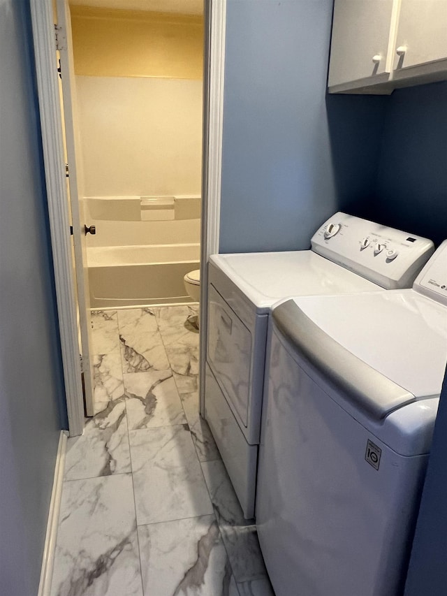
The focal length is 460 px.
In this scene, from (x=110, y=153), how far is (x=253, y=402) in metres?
3.20

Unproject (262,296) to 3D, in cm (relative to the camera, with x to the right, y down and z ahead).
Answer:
(13, 0, 150)

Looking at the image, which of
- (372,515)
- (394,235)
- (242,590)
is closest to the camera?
(372,515)

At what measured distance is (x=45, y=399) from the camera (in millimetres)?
1732

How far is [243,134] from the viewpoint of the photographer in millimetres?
1969

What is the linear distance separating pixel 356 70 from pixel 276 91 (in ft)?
1.15

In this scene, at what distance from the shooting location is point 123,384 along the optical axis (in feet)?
8.77

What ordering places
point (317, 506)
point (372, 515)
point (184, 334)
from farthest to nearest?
point (184, 334)
point (317, 506)
point (372, 515)

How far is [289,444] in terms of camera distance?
1245 mm

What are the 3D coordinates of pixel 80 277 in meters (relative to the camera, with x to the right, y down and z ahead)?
(-0.66, -0.09, 2.12)

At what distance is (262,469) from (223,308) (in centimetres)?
62

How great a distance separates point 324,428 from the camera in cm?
102

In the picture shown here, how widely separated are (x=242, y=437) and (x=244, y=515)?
1.07 feet

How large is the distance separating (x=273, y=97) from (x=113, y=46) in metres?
2.54

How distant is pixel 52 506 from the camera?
1723mm

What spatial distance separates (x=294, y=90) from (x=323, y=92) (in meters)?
0.13

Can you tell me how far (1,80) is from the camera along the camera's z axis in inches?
46.5

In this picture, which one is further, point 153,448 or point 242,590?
point 153,448

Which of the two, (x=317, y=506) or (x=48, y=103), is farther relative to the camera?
(x=48, y=103)

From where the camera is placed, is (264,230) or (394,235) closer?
(394,235)

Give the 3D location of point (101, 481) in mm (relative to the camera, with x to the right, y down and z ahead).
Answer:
(-511, 767, 1933)

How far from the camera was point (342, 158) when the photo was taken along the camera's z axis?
212cm

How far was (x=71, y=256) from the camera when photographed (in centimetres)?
204
